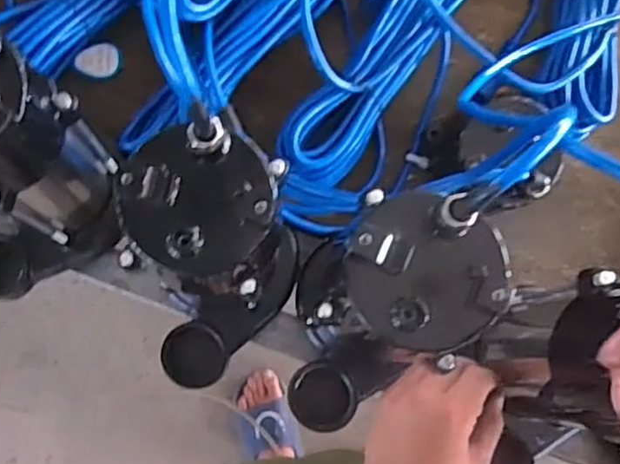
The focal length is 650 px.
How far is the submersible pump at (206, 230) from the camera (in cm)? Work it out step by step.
Opposite edges: (147, 140), (219, 380)
Physical span ~ 17.0 cm
Span in pixels = sqrt((219 - 147)**2 + (380 - 140)**2) = 251 px
Depth = focal length * physical span / span in pixels = 650 * 17.0 / 251 = 44.0 cm
